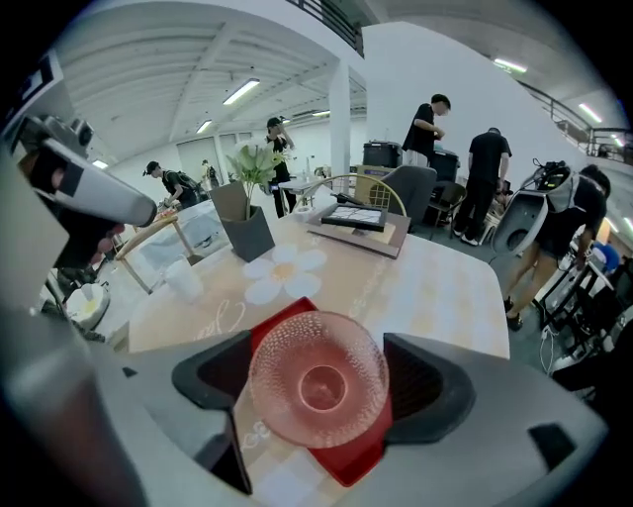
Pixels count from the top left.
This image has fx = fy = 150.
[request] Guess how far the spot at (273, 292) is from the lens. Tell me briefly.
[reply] Roughly 24.2 centimetres from the viewpoint.
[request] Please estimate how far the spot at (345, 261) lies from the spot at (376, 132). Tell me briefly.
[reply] About 294.7 centimetres apart.
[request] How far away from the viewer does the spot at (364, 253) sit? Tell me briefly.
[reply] About 31.1 centimetres.
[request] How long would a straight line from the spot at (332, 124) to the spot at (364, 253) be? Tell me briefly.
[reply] My estimate is 243.1 centimetres.
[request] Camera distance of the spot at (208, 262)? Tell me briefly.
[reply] Its depth is about 32.2 centimetres.
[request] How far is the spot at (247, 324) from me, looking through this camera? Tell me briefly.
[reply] The depth is 19.6 centimetres.
